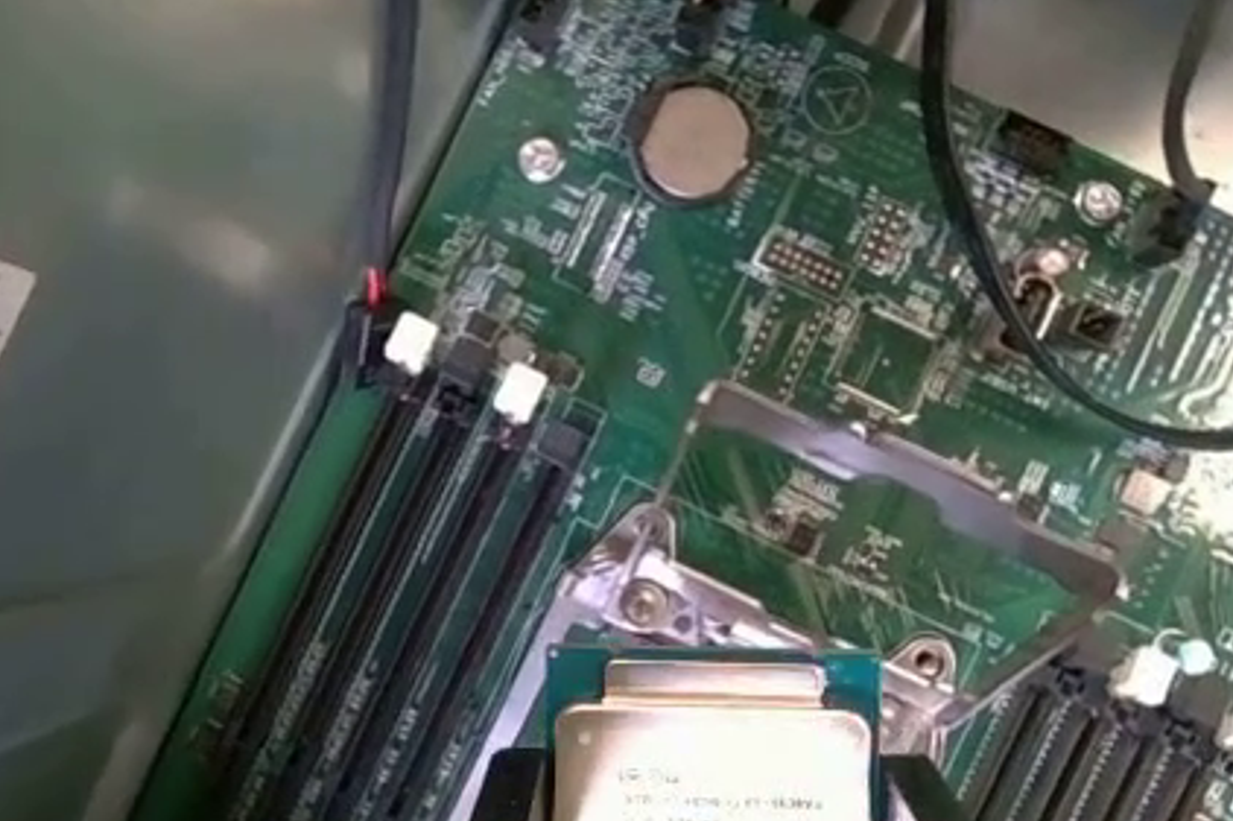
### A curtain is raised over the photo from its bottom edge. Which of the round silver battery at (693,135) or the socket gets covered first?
the socket

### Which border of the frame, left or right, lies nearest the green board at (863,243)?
right

